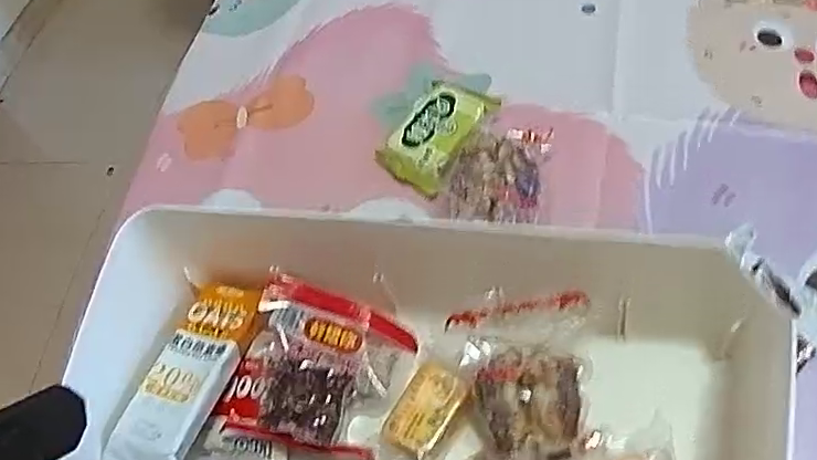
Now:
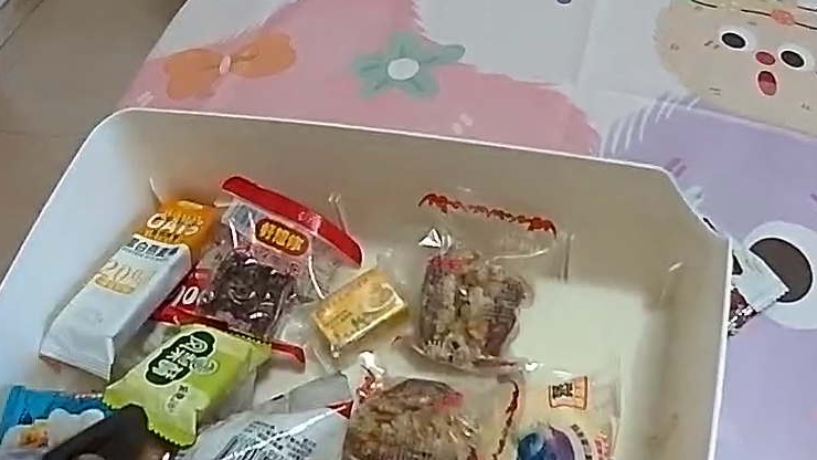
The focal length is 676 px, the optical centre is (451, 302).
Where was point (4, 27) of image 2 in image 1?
[9, 59]
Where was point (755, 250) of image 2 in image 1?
[811, 284]
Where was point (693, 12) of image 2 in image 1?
[724, 9]
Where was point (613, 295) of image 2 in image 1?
[672, 349]
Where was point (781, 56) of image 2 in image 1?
out of view
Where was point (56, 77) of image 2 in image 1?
[71, 102]
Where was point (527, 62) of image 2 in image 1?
[557, 88]
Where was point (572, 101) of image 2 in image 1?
[610, 129]
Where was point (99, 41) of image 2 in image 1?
[109, 59]
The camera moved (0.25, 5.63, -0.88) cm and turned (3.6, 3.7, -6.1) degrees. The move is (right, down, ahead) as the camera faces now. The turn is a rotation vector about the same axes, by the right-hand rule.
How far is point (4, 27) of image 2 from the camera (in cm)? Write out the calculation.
Same point in image 1: (9, 59)
Lens distortion: too large to triangulate
Estimated depth ≈ 171.7 cm
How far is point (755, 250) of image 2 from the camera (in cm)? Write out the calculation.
Same point in image 1: (811, 284)
Lens distortion: too large to triangulate
Estimated depth ≈ 33.7 cm
